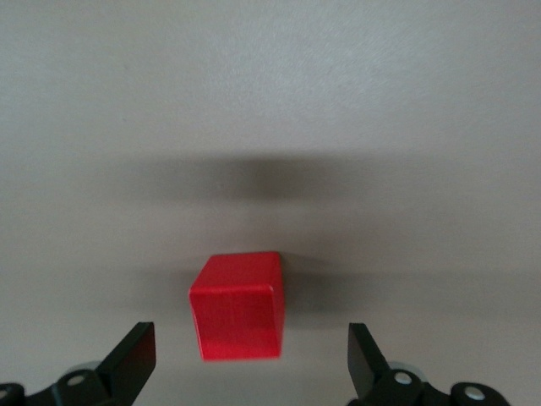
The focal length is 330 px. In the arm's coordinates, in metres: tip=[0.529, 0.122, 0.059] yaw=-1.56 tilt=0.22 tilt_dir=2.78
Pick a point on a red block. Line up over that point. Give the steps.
Red block: pixel (238, 306)
Going straight down, the gripper lands at: (257, 307)
Gap right in the image ≈ -0.011 m
Gap up in the image ≈ 0.000 m
Image right, in the arm's axes = (cos(yaw), sin(yaw)) = (cos(-1.56), sin(-1.56)) = (0.011, -1.000)
Image up, in the arm's axes = (-sin(yaw), cos(yaw)) = (1.000, 0.011)
Move = gap right × image right + gap up × image up = -0.011 × (0.011, -1.000) + 0.000 × (1.000, 0.011) = (0.000, 0.011) m
Target = tip + move = (0.529, 0.122) + (0.000, 0.011) = (0.529, 0.133) m
Distance to move = √(0.000² + 0.011²) = 0.011 m
Lined up before the move (within 0.02 m)? 0.011 < 0.02, so yes
